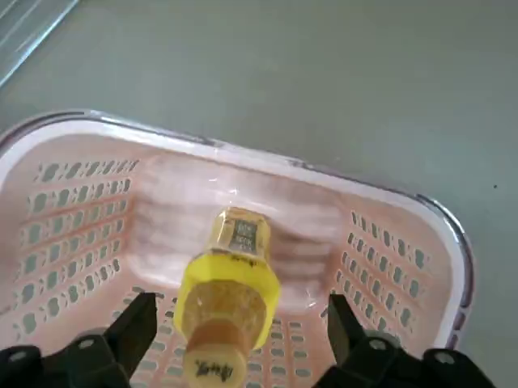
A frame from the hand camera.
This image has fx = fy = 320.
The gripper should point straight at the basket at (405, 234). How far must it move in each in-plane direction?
The horizontal and vertical correction to target the basket at (405, 234) is 10.9 cm to the right and 1.7 cm up.
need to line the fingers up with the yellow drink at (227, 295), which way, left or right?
Relative to the end effector, the yellow drink at (227, 295) falls on the left.
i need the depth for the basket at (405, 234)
The basket at (405, 234) has a depth from the camera of 22.1 cm.
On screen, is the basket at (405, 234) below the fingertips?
No.
